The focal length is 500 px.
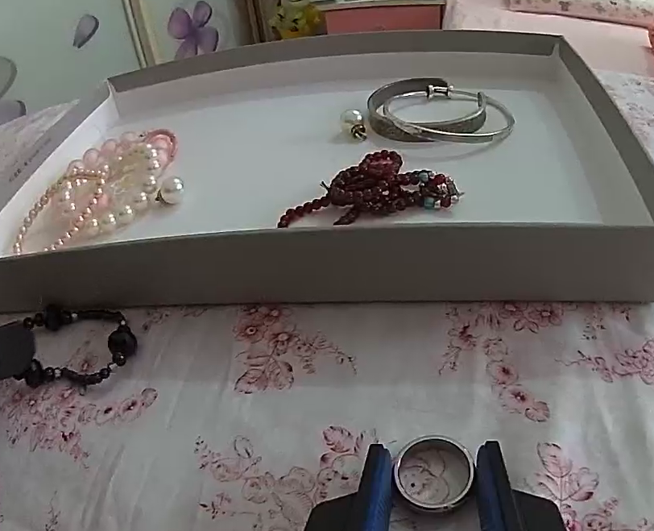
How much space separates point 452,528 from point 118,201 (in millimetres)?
211

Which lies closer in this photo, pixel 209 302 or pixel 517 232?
pixel 517 232

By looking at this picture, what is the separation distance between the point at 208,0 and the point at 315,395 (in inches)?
78.40

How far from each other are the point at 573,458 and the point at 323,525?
0.07 metres

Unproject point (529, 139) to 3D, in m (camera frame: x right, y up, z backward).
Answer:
(0.098, 0.066, -0.230)

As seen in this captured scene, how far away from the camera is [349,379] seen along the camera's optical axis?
0.478 ft

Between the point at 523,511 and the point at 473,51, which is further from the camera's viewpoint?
the point at 473,51

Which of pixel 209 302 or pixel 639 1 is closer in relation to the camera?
pixel 209 302

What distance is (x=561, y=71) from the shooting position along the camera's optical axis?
26.3 centimetres

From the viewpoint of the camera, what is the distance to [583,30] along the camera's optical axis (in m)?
1.25

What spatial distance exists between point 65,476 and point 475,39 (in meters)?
0.31

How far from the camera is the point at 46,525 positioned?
0.412ft

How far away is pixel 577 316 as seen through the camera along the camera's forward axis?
0.15m

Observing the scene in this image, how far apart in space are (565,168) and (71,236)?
0.24 metres

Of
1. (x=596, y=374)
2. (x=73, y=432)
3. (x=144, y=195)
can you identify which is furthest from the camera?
(x=144, y=195)

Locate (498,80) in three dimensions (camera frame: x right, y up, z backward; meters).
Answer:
(0.101, 0.119, -0.284)

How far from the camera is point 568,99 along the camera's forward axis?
246mm

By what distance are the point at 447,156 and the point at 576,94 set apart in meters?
0.09

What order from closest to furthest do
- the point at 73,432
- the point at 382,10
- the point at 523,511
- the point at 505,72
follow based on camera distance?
the point at 523,511, the point at 73,432, the point at 505,72, the point at 382,10

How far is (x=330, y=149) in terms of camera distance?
248 mm

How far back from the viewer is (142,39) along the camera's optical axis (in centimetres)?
141.1

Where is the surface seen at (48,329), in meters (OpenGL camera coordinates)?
(-0.124, -0.022, -0.192)

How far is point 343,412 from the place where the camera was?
0.452 ft
